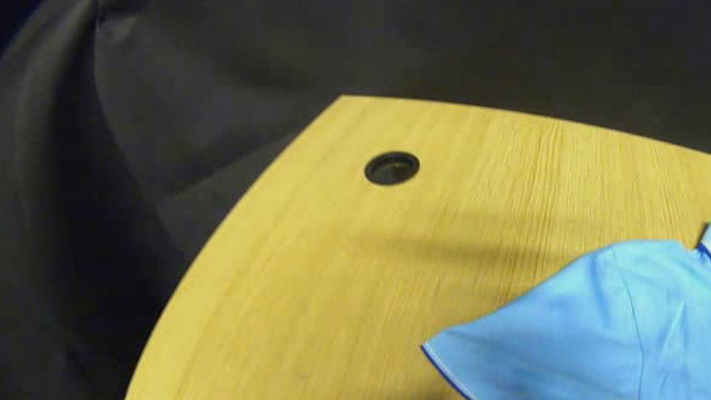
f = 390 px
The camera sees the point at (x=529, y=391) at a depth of 187 mm.
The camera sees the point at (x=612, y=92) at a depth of 320 mm.
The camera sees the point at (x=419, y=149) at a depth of 395 mm.
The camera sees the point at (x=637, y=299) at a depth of 205 mm.
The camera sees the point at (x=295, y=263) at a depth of 318 mm.
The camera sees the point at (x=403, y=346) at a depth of 237 mm.
